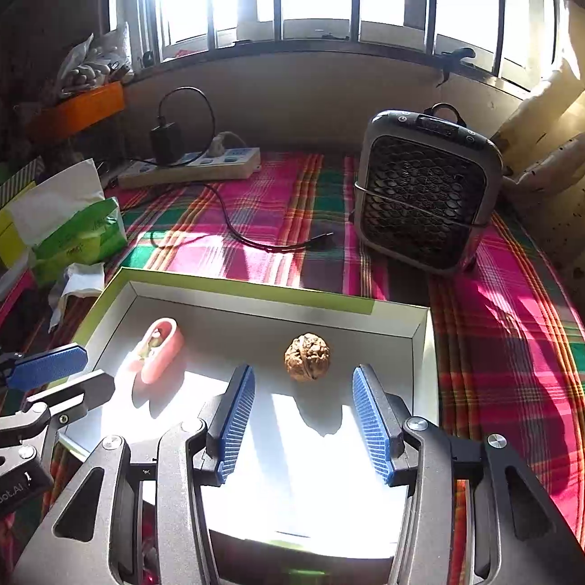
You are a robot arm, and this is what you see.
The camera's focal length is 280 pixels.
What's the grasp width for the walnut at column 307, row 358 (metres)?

Around 0.027 m, I'd say.

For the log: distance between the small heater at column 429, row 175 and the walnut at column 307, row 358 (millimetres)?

About 157 mm apart.

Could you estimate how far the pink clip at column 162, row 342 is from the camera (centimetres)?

Approximately 17.4 cm.

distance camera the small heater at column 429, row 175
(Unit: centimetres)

17.4 cm, roughly.

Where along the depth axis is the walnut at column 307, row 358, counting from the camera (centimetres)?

It's roughly 15.8 cm from the lens.

